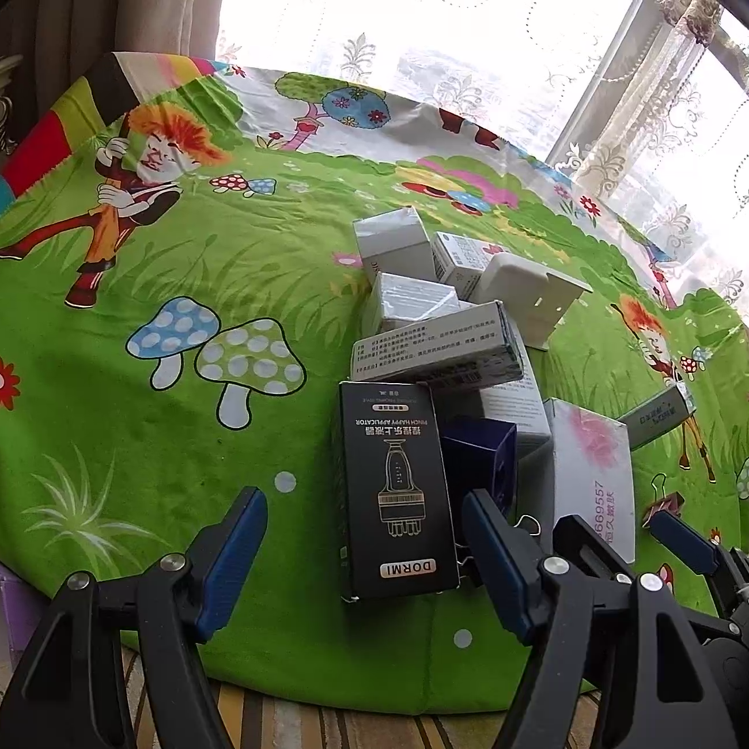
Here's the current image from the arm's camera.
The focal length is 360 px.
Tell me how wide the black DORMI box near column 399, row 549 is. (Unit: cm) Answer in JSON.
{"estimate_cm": 4.0}

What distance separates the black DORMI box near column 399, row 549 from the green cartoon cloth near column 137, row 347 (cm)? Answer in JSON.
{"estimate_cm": 16.4}

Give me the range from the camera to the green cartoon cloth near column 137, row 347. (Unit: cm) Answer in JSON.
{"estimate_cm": 16.4}

